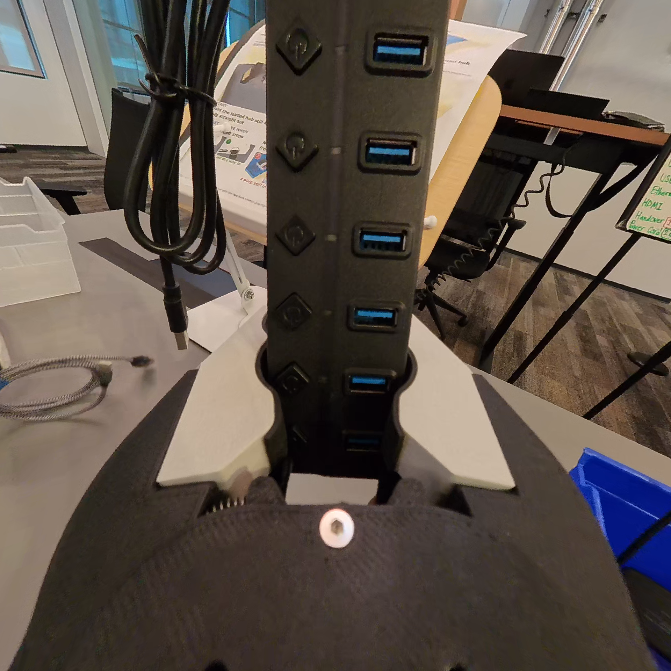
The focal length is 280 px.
**Question:** Tell me if the surface at (111,153) is beyond 2 meters from the camera. Answer yes or no.
**Answer:** no

**Question:** What's the z-distance of the surface at (157,193) from the camera? [m] A rough figure will do. Answer in a sentence.
**Answer:** In camera coordinates, the surface at (157,193) has a depth of 0.11 meters.

**Question:** What's the depth to the surface at (391,245)? [m] A rough figure will do. Answer in a sentence.
**Answer:** The depth of the surface at (391,245) is 0.08 meters.

**Question:** Looking at this photo, would you say the surface at (611,486) is nearer to the camera than the surface at (486,181)? Answer yes or no.
**Answer:** yes

**Question:** Tell me how far into the scene the surface at (553,246) sits, measured from the camera. [m] A rough figure will do. Answer in a sentence.
**Answer:** Measured from the camera, the surface at (553,246) is 1.43 meters away.

**Question:** How far do you reckon the surface at (553,246) is from the surface at (611,486)? [m] A rough figure will do. Answer in a sentence.
**Answer:** A straight line from the surface at (553,246) to the surface at (611,486) would be 1.62 meters long.

